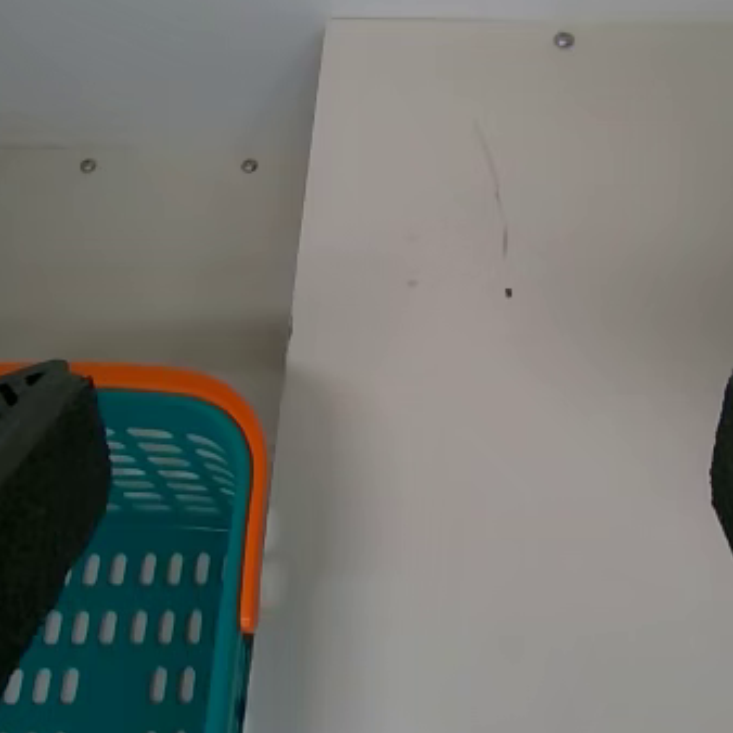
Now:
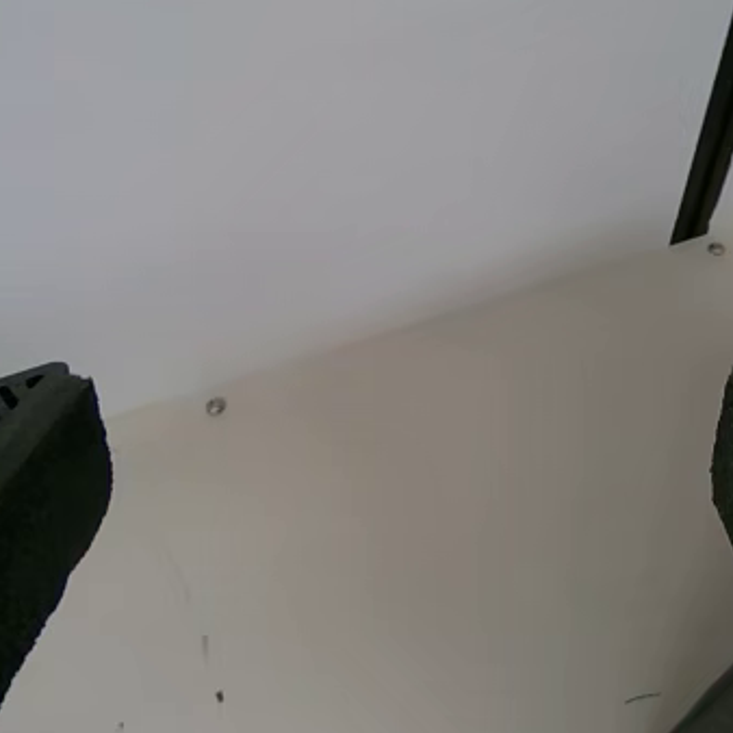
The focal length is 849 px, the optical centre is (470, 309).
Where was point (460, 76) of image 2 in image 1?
out of view
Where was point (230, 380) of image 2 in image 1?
[584, 22]
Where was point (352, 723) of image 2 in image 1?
[633, 361]
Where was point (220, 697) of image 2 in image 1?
[508, 293]
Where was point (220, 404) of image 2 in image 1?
[568, 40]
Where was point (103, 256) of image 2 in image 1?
out of view
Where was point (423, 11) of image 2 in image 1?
out of view
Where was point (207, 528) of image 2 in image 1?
[529, 145]
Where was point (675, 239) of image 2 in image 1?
out of view
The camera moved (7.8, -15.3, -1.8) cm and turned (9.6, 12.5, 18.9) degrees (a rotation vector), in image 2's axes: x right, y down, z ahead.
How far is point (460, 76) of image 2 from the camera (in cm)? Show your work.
In image 1: out of view, so can't triangulate
Depth ~ 52.7 cm
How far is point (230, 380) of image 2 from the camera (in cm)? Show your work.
In image 1: (584, 22)
Lens distortion: small
Without the rotation = (584, 22) rotated by (-9.6, -12.5, -18.9) degrees = (327, 180)
Shift in y = 180 - 380 = -200 px
Pixels from centre = 180 - 309 = -129 px
Depth = (focal length * move down - pixels from centre * move ahead) / shift = (849 * (-15.3) - (-129) * (-1.8)) / (-200) = (-12989.7 - 232.2) / (-200) = -13221.9 / (-200) = 66.1 cm
